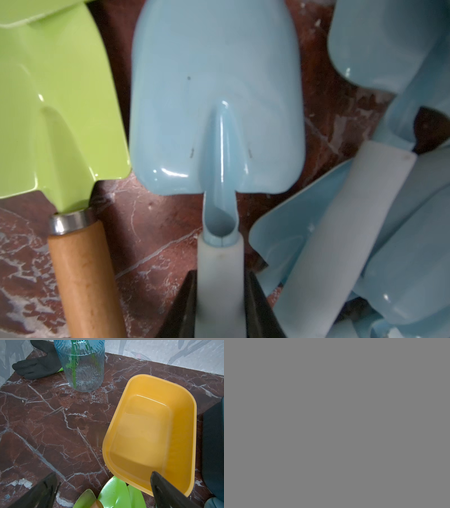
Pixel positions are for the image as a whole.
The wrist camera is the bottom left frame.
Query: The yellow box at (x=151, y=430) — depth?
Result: 25.7cm
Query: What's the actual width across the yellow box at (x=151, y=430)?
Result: 18.0cm
